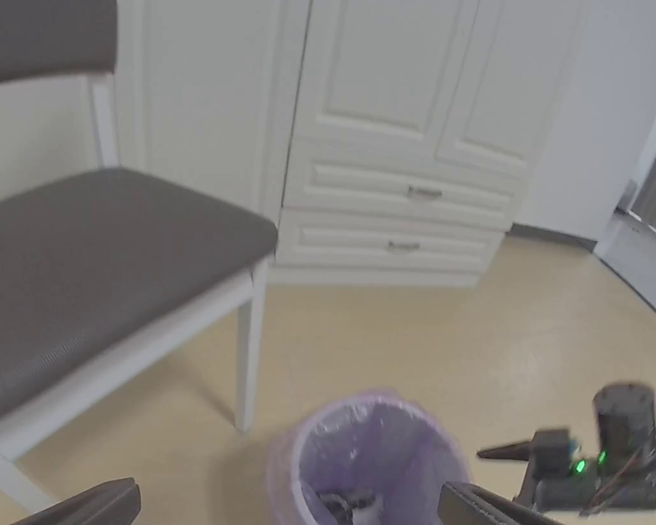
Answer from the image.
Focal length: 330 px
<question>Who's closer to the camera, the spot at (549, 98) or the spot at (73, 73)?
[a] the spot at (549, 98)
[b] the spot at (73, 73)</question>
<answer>[b] the spot at (73, 73)</answer>
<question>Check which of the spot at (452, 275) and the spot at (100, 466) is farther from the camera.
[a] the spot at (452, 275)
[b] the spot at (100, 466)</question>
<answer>[a] the spot at (452, 275)</answer>
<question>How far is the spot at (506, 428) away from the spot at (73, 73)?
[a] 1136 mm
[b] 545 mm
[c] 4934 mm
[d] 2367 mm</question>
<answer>[a] 1136 mm</answer>
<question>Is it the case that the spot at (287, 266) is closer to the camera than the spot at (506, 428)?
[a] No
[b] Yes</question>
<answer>[a] No</answer>
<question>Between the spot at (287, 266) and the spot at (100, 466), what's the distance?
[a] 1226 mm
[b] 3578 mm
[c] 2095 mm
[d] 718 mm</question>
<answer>[d] 718 mm</answer>
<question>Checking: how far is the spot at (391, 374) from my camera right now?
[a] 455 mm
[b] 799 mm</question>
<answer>[b] 799 mm</answer>
